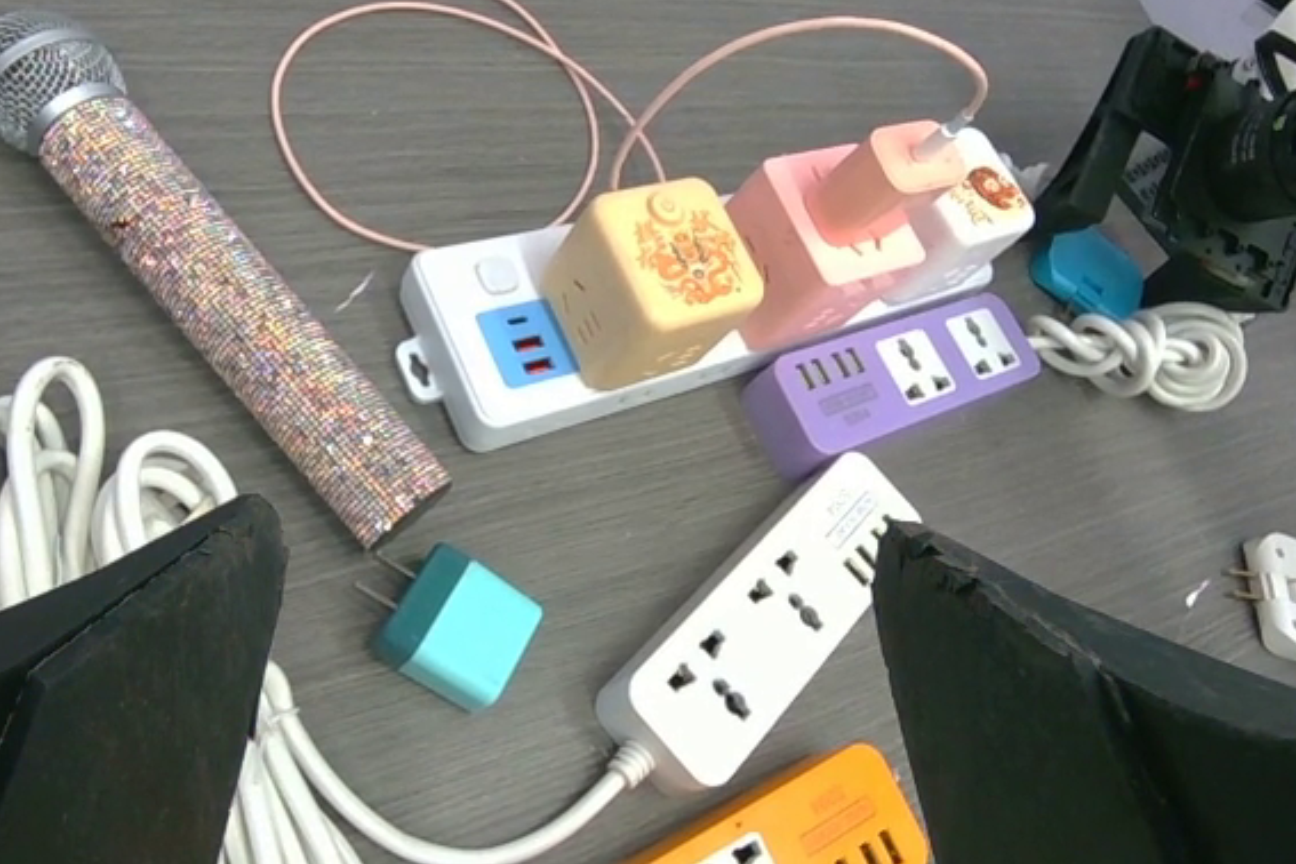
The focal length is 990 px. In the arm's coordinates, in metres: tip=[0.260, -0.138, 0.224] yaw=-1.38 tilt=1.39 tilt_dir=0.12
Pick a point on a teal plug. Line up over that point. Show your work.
Teal plug: at (453, 638)
Going straight down, the gripper lands at: (350, 764)
Offset right in the image ≈ 0.024 m
Offset up in the image ≈ 0.037 m
Image right, in the arm's axes = (cos(yaw), sin(yaw)) = (cos(-1.38), sin(-1.38)) = (0.190, -0.982)
Image up, in the arm's axes = (-sin(yaw), cos(yaw)) = (0.982, 0.190)
Move = offset right × image right + offset up × image up = 0.024 × (0.190, -0.982) + 0.037 × (0.982, 0.190) = (0.041, -0.017) m
Goal = tip + move = (0.260, -0.138) + (0.041, -0.017) = (0.301, -0.155) m
Distance to move = √(0.041² + (-0.017)²) = 0.044 m
Lined up before moving (within 0.02 m)? 0.044 ≥ 0.02, so no
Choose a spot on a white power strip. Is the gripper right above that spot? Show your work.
White power strip: at (709, 684)
Going straight down, the gripper lands at: (350, 764)
Offset right in the image ≈ 0.117 m
Offset up in the image ≈ 0.029 m
Image right, in the arm's axes = (cos(yaw), sin(yaw)) = (cos(-1.38), sin(-1.38)) = (0.190, -0.982)
Image up, in the arm's axes = (-sin(yaw), cos(yaw)) = (0.982, 0.190)
Move = offset right × image right + offset up × image up = 0.117 × (0.190, -0.982) + 0.029 × (0.982, 0.190) = (0.051, -0.109) m
Goal = tip + move = (0.260, -0.138) + (0.051, -0.109) = (0.311, -0.247) m
Distance to move = √(0.051² + (-0.109)²) = 0.120 m
Lined up (within 0.02 m)? 0.120 ≥ 0.02, so no
